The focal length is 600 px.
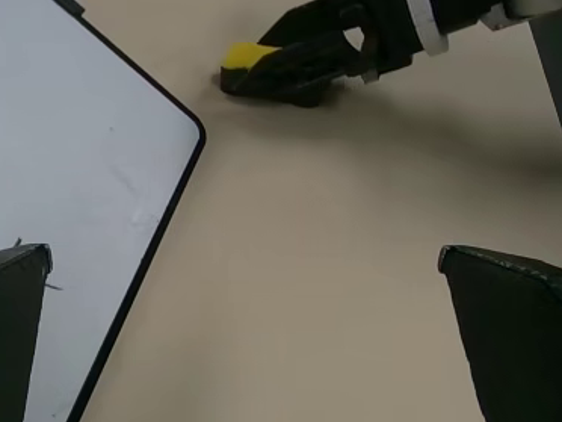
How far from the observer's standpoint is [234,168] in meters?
0.329

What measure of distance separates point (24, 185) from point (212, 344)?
0.101 m

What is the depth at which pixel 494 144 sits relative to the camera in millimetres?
364

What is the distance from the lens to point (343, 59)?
0.336 m

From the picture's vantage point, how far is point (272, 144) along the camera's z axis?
346 millimetres

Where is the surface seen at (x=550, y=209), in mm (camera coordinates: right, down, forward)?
(140, -1, 331)

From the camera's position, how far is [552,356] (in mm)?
78

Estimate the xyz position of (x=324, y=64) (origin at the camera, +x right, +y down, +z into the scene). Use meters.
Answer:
(0.023, -0.083, 0.342)

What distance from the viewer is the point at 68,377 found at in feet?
0.665

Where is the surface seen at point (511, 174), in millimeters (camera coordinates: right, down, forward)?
(125, -20, 346)

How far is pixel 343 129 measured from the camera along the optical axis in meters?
0.362

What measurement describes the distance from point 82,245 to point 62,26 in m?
0.117

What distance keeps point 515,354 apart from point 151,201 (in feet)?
0.676

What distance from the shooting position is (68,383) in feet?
0.661

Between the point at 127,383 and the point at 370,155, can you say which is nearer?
the point at 127,383

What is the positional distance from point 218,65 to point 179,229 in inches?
5.95

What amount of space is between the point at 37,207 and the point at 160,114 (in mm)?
97

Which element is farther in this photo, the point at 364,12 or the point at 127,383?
the point at 364,12

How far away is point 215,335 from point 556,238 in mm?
182

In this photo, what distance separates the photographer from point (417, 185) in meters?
0.332

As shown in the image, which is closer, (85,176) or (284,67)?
(85,176)
